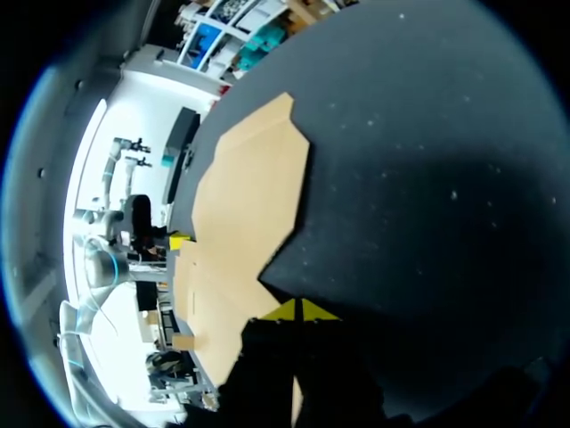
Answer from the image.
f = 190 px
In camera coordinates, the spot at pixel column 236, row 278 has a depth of 16.4 centimetres.
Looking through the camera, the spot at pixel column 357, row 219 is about 9.0 centimetres away.
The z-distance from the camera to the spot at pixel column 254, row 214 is 15.6 centimetres.
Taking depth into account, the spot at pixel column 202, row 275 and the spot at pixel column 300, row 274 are 19.3 centimetres apart.
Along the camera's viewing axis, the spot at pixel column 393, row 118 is 8.0 centimetres out.
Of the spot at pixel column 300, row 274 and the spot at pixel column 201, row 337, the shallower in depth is the spot at pixel column 300, row 274.
